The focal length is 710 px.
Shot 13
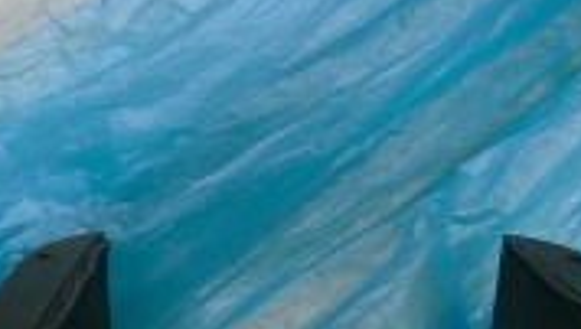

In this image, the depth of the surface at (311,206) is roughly 109 mm.
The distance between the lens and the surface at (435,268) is 107 mm.
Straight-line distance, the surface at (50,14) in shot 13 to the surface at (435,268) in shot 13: 75 mm.
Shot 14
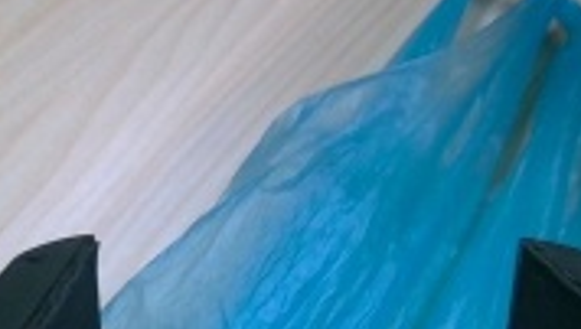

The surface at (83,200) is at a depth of 262 mm.
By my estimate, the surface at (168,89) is 302 mm from the camera.
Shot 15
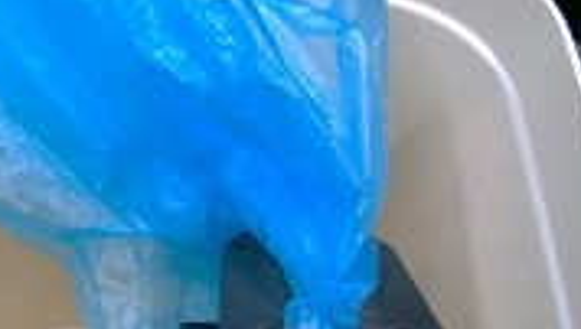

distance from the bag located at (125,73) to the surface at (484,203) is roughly 121 mm
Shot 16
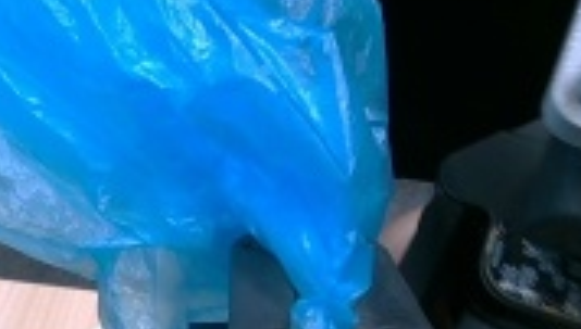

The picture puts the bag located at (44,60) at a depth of 106 mm.
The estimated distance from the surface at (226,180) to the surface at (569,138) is 50 mm.
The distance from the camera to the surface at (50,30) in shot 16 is 104 mm.
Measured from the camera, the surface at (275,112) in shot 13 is 116 mm away.
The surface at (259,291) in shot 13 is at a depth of 101 mm.
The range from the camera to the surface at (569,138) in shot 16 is 105 mm.
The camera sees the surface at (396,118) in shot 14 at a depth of 273 mm.
